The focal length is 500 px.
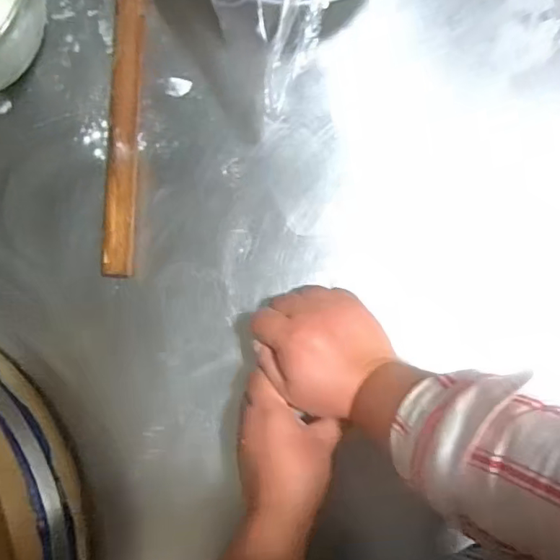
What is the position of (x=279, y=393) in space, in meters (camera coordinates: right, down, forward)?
(0.000, 0.089, 0.383)

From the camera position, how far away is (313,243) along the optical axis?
1.490ft

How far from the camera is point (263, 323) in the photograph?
0.397 m

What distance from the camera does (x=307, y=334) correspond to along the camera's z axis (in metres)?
0.378

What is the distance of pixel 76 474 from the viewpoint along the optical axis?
1.426 ft

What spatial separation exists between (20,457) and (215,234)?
0.777 ft

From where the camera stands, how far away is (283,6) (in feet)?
1.248

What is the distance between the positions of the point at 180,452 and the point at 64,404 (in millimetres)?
121

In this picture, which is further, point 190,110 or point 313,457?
point 190,110

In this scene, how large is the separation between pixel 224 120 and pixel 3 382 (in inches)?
11.57

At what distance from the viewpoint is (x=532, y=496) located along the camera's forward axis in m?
0.225

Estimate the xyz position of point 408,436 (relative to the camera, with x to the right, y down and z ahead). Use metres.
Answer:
(0.082, 0.100, 0.310)

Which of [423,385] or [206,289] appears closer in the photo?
[423,385]

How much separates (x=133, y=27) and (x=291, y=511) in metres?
0.419

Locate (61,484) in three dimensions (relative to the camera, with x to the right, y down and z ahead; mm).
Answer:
(-178, 168, 407)

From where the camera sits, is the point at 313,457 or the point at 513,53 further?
the point at 513,53

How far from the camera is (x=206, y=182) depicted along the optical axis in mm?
467

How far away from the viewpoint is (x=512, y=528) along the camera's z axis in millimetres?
235

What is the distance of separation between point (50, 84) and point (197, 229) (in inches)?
7.62

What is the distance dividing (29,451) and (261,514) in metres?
0.193

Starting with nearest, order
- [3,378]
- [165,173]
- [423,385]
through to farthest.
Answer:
[423,385] → [3,378] → [165,173]

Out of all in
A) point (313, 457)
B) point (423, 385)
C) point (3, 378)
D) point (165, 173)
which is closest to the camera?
point (423, 385)

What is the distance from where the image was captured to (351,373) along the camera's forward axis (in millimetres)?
371
